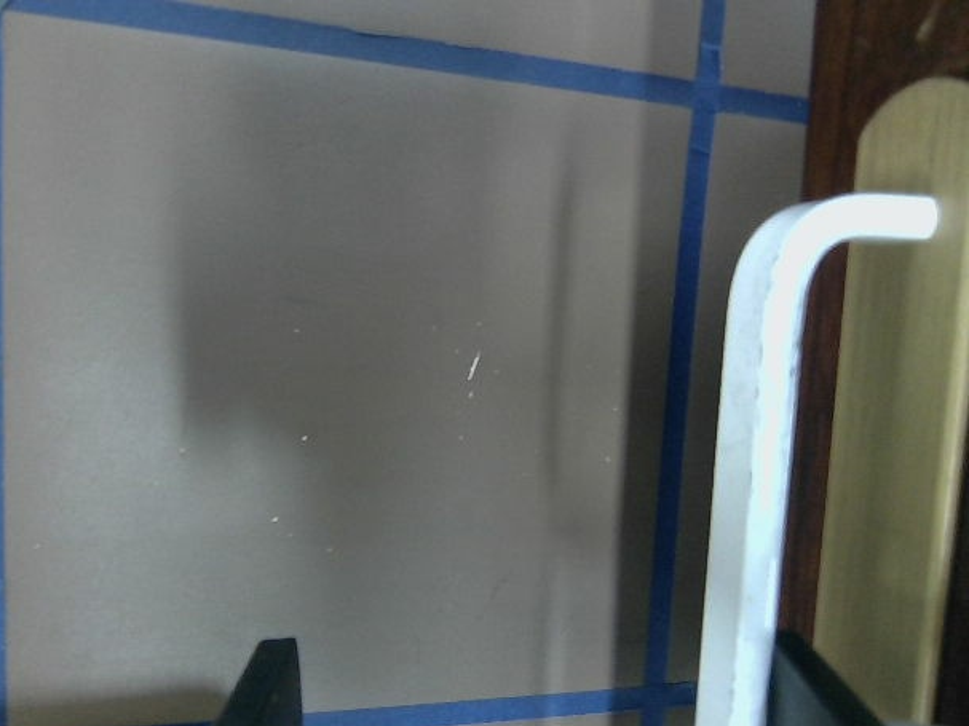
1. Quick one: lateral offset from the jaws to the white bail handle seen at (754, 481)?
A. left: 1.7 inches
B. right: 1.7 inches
B.
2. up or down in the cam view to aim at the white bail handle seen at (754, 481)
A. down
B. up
B.
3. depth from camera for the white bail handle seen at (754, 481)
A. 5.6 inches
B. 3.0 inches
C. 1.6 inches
A.
